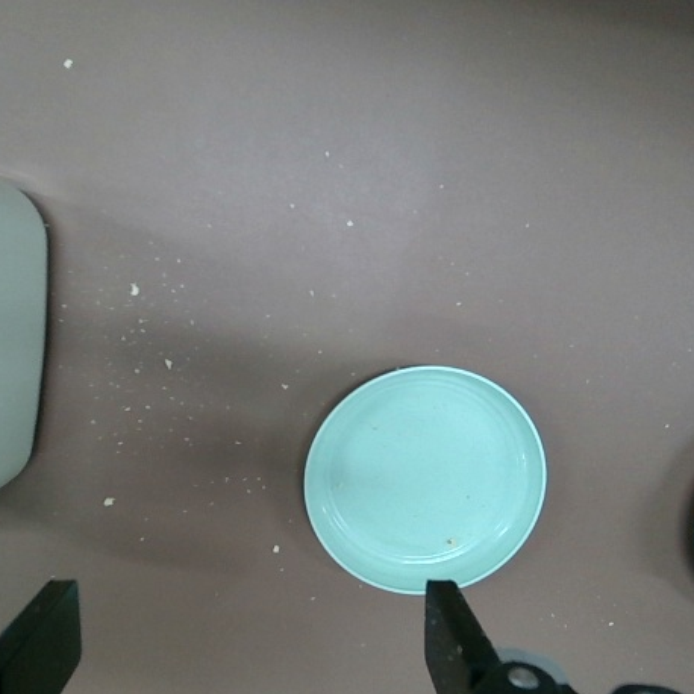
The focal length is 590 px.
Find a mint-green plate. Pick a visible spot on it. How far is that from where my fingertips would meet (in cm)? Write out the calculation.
Where the fingertips would meet: at (254, 592), depth ≈ 16.4 cm
Mint-green plate: at (426, 476), depth ≈ 49.9 cm
Forward = object depth - fingertip depth = 49.9 - 16.4 = 33.5 cm
Right of the fingertips ≈ 12.5 cm
Down from the fingertips ≈ 2.8 cm
Total distance = √(forward² + right² + down²) = √(33.5² + 12.5² + 2.8²) = 35.9 cm
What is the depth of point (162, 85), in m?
0.447
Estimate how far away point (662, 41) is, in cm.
44.0
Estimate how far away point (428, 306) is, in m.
0.478
